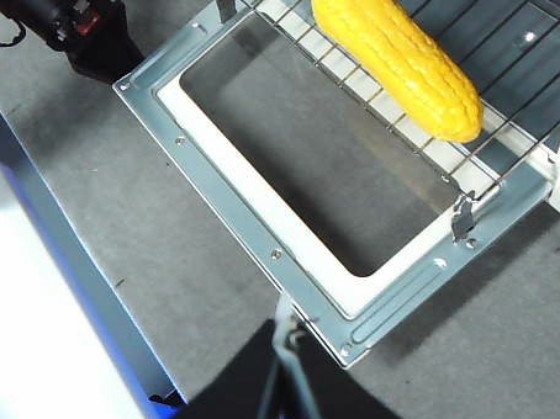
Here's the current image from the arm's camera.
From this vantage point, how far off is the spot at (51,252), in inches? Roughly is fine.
~19in.
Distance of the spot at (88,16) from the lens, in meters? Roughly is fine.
~0.41m.
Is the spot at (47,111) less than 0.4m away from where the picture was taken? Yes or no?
No.
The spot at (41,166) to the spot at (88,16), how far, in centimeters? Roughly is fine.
~16cm.
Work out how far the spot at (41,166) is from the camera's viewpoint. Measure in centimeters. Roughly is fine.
~51cm.
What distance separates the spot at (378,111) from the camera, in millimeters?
~394mm.
